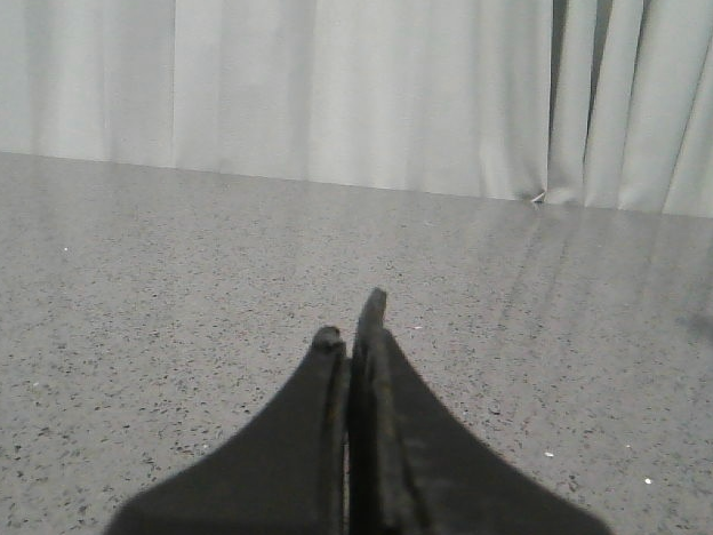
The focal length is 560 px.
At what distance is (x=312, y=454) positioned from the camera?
0.07m

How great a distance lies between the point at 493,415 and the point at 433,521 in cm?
25.4

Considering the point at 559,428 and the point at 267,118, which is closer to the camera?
the point at 559,428

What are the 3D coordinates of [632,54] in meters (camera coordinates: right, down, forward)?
(0.370, -0.286, 0.742)

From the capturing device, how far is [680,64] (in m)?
0.74

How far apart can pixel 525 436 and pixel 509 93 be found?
0.57 meters

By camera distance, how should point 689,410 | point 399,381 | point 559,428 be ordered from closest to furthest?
point 399,381, point 559,428, point 689,410

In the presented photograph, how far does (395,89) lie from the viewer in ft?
2.43

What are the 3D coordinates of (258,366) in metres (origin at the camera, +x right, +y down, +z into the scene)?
(-0.055, 0.056, 0.321)

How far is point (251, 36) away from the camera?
2.317 feet

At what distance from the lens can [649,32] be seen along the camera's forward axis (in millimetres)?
736

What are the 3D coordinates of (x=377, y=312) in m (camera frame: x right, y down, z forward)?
(0.005, 0.011, 0.134)

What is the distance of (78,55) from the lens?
0.71 m

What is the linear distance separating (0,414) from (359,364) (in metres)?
0.23

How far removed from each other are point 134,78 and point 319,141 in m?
0.25

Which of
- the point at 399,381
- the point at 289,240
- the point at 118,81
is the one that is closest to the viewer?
the point at 399,381

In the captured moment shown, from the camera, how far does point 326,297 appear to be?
1.377 ft

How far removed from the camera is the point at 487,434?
0.28 metres

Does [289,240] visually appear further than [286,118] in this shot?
No

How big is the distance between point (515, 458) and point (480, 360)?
0.296ft

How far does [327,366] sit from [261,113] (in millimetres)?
693

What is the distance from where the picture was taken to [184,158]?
0.77 meters

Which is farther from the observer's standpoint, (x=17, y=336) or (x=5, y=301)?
(x=5, y=301)
